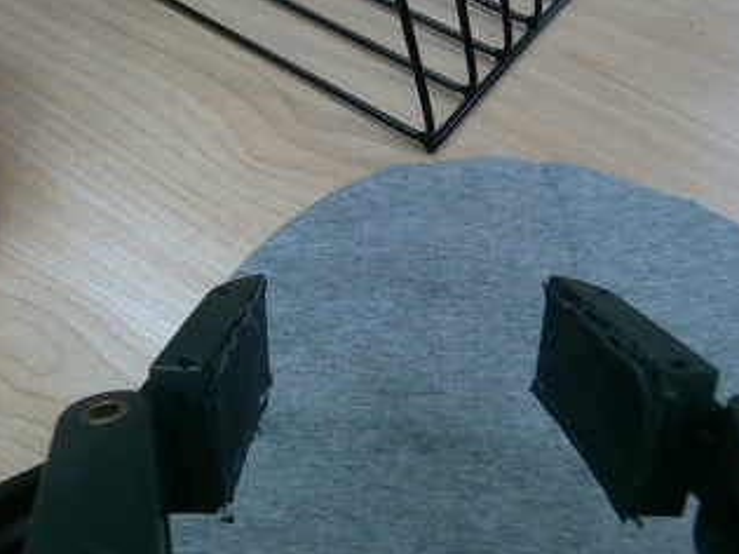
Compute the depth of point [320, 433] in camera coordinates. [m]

0.136 m

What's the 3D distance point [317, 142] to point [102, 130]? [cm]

8.0 cm

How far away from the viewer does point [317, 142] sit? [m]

0.191 m

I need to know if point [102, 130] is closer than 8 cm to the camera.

No

